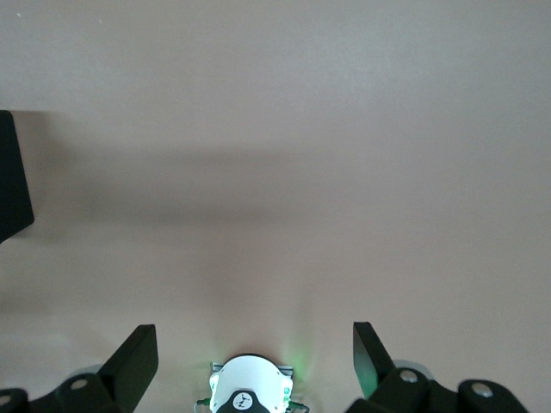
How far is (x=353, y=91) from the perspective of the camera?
55.8 cm

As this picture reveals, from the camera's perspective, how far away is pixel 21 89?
58.9 centimetres

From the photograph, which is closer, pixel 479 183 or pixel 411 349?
pixel 479 183

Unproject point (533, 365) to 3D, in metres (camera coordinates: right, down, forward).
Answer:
(0.545, 0.336, 0.705)

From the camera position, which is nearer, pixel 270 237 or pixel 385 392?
pixel 385 392

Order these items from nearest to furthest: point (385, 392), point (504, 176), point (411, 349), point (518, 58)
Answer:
point (385, 392), point (518, 58), point (504, 176), point (411, 349)

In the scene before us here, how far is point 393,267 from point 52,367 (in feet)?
2.709

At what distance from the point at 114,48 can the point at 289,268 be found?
0.504m

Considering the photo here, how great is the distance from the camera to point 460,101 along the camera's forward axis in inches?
21.73

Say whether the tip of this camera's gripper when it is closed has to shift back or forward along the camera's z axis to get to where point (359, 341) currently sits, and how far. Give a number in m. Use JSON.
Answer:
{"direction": "back", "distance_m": 0.019}

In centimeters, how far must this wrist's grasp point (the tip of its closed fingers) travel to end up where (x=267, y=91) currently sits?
47.8

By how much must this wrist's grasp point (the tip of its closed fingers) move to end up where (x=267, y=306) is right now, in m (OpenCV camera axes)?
(-0.011, 0.149, 0.537)

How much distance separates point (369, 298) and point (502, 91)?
17.28 inches

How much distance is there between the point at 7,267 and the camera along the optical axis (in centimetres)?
71.0

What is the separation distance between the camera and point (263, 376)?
708 millimetres

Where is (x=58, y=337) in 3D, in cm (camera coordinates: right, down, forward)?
(-50.6, 30.1, 76.3)

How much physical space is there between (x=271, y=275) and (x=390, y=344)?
0.300 m

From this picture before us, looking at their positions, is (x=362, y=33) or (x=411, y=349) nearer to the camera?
(x=362, y=33)

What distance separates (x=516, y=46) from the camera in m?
0.521

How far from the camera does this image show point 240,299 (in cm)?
70.0

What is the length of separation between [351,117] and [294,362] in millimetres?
538

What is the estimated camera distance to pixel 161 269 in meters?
0.689

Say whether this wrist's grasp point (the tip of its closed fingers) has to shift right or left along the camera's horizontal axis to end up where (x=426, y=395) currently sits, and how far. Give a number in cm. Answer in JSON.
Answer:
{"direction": "right", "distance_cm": 5.5}

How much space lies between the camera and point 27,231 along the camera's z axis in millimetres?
679

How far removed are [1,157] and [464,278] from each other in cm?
87.9

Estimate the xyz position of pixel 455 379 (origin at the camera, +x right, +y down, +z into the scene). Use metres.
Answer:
(0.394, 0.379, 0.730)

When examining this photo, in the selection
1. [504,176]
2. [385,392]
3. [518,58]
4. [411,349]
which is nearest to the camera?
[385,392]
